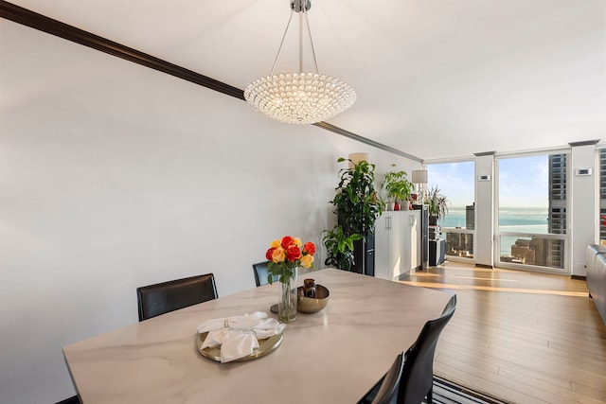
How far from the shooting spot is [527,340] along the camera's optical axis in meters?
2.72

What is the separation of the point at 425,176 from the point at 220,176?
467 centimetres

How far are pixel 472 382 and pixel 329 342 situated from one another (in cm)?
166

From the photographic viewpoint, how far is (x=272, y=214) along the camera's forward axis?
10.3 ft

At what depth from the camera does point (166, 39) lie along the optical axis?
1961mm

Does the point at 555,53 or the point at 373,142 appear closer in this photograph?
the point at 555,53

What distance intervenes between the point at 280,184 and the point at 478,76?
2.19 metres

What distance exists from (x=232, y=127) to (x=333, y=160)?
1775 mm

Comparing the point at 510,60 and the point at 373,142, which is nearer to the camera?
the point at 510,60

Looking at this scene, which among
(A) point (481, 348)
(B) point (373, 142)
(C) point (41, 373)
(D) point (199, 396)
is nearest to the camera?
(D) point (199, 396)

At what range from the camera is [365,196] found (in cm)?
377

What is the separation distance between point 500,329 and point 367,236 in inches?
70.1

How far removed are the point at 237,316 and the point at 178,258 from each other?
47.7 inches

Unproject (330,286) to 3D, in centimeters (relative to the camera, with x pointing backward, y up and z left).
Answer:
(-197, -60, -20)

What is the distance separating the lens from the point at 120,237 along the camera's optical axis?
2010 mm

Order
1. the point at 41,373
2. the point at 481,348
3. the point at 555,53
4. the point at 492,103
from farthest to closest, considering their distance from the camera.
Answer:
the point at 492,103
the point at 481,348
the point at 555,53
the point at 41,373

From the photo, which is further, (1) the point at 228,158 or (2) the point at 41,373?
(1) the point at 228,158

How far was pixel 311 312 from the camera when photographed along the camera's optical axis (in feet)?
4.88

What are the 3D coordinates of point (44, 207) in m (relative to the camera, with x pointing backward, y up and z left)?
(-1.71, -0.04, 1.60)

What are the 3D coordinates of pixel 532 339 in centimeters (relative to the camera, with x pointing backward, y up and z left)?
(-273, -136, -228)

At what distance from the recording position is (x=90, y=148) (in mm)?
1888

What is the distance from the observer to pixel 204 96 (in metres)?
2.54

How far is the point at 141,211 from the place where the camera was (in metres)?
2.12
